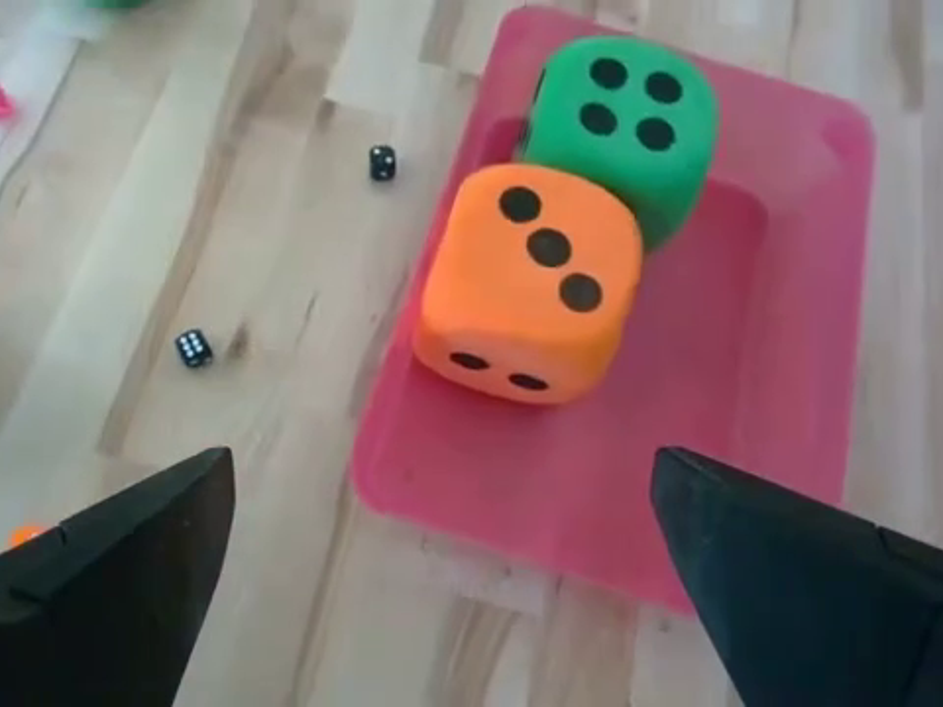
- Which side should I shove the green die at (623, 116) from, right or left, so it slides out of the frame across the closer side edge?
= left
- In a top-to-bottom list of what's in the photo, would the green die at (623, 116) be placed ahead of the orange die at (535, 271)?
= yes
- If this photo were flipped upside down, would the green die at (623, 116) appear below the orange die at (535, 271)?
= yes
